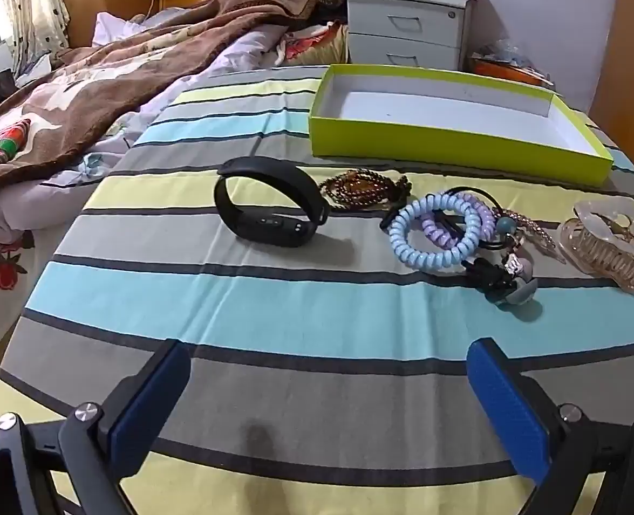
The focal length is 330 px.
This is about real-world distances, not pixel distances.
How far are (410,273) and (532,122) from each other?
0.907 feet

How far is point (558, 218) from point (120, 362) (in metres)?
0.300

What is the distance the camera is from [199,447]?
0.120 metres

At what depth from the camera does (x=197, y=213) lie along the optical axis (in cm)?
21.9

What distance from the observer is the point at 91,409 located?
6.8cm

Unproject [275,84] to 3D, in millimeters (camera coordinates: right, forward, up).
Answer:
(-53, 372, 215)

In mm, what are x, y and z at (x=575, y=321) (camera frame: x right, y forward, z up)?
(147, 145, -39)

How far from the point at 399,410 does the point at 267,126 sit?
0.265 meters

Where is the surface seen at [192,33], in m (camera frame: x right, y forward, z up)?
(-0.432, 0.886, 0.759)

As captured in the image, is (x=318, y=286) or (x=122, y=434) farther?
(x=318, y=286)

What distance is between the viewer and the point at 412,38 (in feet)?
2.801

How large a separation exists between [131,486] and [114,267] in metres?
0.139

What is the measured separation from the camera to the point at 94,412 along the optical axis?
0.219 ft

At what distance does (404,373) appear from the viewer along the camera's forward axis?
14.0cm

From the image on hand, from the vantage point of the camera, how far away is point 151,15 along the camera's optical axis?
1494mm

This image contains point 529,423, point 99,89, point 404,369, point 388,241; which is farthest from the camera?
point 99,89

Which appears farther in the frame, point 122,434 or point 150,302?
point 150,302

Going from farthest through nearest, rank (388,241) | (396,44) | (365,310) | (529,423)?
(396,44) > (388,241) > (365,310) > (529,423)

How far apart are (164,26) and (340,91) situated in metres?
1.238

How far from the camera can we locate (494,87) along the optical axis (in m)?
0.306

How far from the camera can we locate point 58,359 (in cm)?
14.6

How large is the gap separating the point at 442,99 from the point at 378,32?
791 millimetres

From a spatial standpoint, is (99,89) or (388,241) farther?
(99,89)
